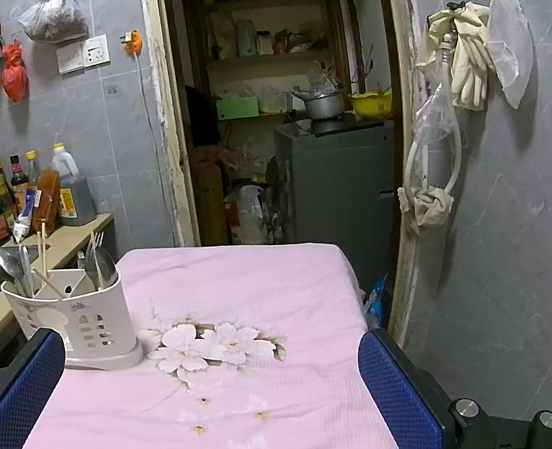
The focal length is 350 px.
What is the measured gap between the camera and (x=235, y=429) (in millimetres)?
324

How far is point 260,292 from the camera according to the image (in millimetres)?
585

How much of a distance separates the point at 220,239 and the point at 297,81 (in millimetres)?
1132

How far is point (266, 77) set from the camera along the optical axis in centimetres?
214.1

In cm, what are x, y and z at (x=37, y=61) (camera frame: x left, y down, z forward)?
(71.0, -52.2, 81.2)

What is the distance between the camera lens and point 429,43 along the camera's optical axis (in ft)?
2.52

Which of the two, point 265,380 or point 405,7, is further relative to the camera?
point 405,7

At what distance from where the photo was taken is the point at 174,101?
0.94 meters

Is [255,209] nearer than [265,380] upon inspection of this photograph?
No

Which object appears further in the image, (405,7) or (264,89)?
(264,89)

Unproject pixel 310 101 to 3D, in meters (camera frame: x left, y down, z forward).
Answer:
(-0.179, -0.574, 1.588)

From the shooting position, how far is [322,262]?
67.6 cm

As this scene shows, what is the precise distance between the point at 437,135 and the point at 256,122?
59.80 inches

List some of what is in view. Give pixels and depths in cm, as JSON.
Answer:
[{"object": "caddy", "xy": [75, 320], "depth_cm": 37.3}, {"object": "printed flower", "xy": [212, 352], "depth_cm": 45.0}, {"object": "doorway", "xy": [274, 75], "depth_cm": 213.9}]

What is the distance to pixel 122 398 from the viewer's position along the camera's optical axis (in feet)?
1.18

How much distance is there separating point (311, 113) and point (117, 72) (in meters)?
0.98

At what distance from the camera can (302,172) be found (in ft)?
4.43

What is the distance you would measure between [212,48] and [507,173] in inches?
74.10
